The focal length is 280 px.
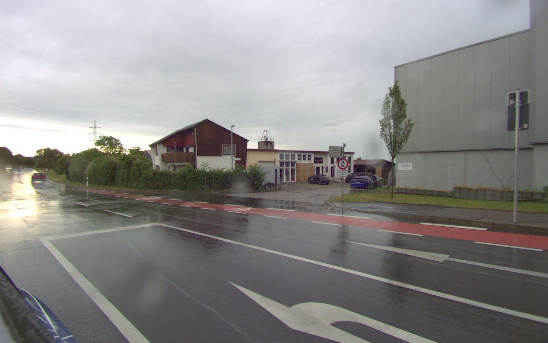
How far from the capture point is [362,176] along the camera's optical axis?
1410cm

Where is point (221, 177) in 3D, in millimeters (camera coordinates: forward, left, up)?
(27023, 4559, -614)

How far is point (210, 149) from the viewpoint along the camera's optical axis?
37.3 m

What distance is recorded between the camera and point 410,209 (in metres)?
10.0

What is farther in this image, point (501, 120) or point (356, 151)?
point (501, 120)

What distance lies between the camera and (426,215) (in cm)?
855

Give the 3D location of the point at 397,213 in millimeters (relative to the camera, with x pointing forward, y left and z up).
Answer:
(9281, -4168, -1350)

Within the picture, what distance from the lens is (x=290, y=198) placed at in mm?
19189

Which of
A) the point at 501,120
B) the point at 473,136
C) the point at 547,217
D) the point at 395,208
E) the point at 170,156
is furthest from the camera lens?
the point at 170,156

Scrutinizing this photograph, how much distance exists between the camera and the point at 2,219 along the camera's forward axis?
9803mm

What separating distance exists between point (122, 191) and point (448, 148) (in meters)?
29.0

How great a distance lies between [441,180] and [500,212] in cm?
1556

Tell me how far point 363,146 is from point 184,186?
58.7 ft

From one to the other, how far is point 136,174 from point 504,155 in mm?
30304

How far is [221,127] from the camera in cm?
3786

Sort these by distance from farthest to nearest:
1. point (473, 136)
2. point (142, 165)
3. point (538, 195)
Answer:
point (142, 165) > point (473, 136) > point (538, 195)

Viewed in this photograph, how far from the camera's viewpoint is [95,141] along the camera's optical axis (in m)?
79.3

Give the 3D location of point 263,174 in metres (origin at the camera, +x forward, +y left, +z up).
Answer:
(28.66, 0.61, -0.42)

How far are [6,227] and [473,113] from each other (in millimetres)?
26010

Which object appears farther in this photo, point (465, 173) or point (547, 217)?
point (465, 173)

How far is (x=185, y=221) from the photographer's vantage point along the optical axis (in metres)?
26.4

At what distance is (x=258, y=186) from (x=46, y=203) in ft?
54.9
